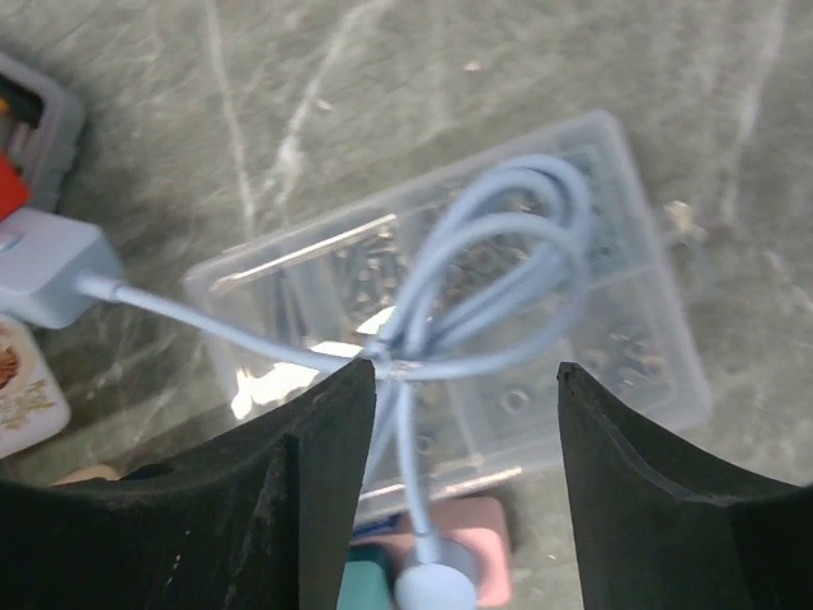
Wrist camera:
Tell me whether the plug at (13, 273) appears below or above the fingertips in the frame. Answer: above
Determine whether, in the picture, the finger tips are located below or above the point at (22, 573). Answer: above
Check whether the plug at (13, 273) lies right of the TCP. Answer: no
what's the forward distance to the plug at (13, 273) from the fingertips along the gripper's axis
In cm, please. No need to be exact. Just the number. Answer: 7
